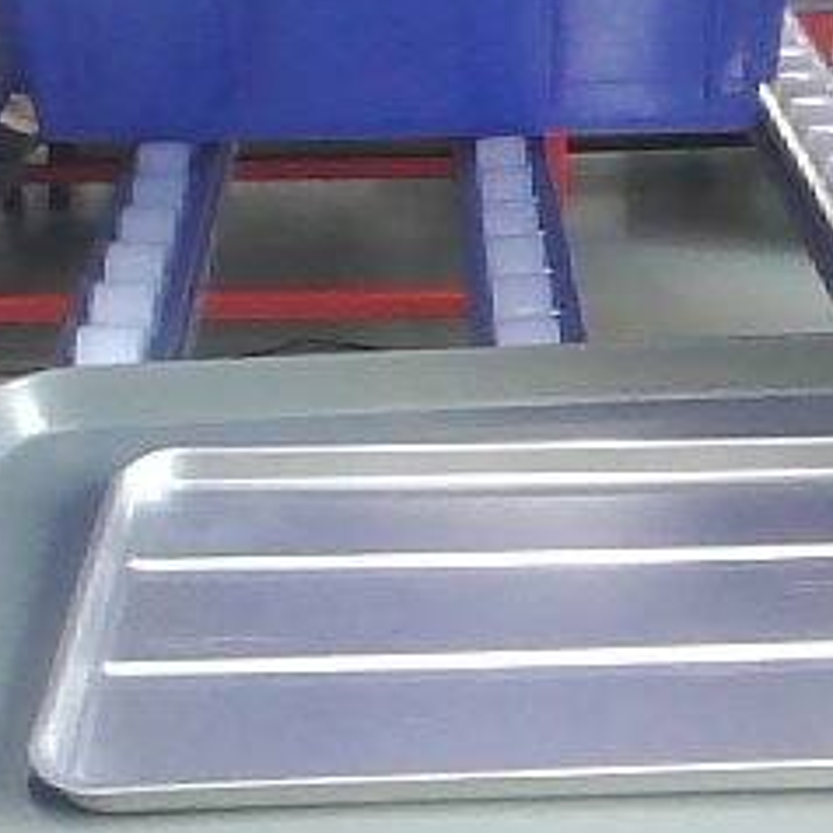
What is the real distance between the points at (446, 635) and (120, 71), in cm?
41.7
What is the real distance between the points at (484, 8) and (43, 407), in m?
0.312
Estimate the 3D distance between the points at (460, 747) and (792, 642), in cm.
8.7
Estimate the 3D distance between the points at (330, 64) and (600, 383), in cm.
28.2
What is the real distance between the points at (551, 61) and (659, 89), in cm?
4.9
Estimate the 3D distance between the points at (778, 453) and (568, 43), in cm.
32.2
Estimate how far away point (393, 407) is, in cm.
52.8
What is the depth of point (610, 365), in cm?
52.7
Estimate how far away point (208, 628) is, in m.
0.422
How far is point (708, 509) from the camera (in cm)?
46.5
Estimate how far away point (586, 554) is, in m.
0.452
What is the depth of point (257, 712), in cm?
39.4
